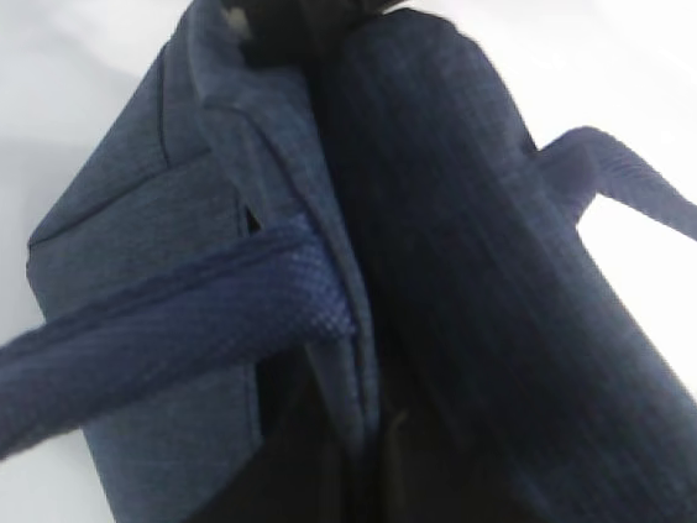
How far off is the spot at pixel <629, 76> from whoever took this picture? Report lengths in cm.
40.5
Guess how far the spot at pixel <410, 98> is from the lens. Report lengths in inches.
3.9
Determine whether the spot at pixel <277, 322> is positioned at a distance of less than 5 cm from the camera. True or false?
false
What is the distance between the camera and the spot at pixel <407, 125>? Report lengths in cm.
9.9
